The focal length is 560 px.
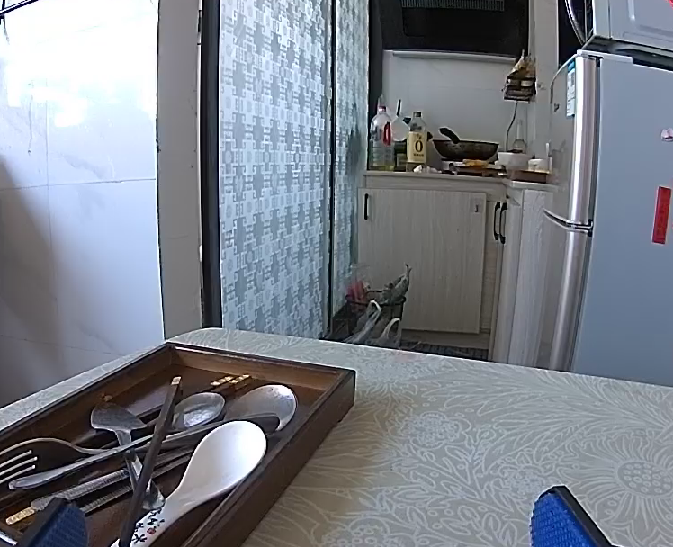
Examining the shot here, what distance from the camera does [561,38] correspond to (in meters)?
1.08

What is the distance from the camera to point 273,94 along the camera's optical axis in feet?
4.48

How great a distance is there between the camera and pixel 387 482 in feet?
1.04

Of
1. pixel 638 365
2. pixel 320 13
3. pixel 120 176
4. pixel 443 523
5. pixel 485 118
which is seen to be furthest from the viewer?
pixel 485 118

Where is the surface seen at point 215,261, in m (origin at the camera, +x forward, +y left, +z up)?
(1.116, 0.247, 0.027)

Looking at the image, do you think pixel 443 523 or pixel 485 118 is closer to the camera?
pixel 443 523

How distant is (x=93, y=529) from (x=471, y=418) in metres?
0.29

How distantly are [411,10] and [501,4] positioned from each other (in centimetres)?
44.6

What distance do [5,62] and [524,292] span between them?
1.26 m

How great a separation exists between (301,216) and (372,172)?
2.349 ft

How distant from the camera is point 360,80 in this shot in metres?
2.36

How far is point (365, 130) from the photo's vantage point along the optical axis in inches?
97.99

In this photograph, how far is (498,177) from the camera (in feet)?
7.07

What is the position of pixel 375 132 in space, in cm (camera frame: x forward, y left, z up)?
(232.6, -17.1, 60.8)

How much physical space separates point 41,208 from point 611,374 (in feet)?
3.51

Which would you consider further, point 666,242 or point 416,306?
point 416,306

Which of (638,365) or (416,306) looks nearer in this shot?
(638,365)

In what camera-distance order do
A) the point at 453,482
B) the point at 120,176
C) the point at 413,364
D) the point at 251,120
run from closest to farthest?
the point at 453,482 → the point at 413,364 → the point at 120,176 → the point at 251,120

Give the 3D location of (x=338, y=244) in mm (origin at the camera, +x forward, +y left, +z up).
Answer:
(2099, -9, 111)

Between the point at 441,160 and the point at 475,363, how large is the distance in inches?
77.75

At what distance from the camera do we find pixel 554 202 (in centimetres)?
106.4

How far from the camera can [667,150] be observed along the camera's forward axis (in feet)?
2.69

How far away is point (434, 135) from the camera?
2.38 meters
